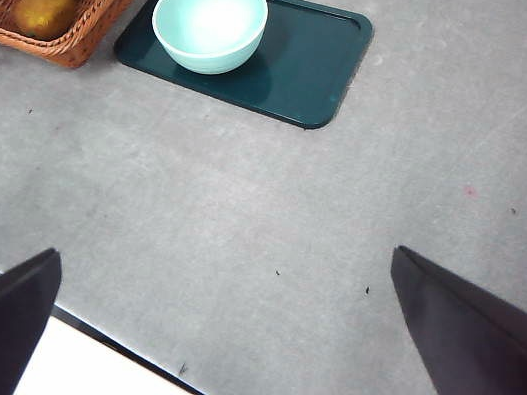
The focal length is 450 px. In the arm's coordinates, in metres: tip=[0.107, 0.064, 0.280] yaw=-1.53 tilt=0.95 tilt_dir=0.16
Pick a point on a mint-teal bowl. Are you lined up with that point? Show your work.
Mint-teal bowl: at (210, 19)
Spot straight below the gripper: (277, 378)
Offset right in the image ≈ -0.057 m
Offset up in the image ≈ 0.363 m
Image right, in the arm's axes = (cos(yaw), sin(yaw)) = (cos(-1.53), sin(-1.53)) = (0.041, -0.999)
Image up, in the arm's axes = (-sin(yaw), cos(yaw)) = (0.999, 0.041)
Move = offset right × image right + offset up × image up = -0.057 × (0.041, -0.999) + 0.363 × (0.999, 0.041) = (0.360, 0.072) m
Goal = tip + move = (0.107, 0.064) + (0.360, 0.072) = (0.467, 0.136) m
Distance to move = √(0.360² + 0.072²) = 0.367 m
Lined up (within 0.02 m)? 0.367 ≥ 0.02, so no
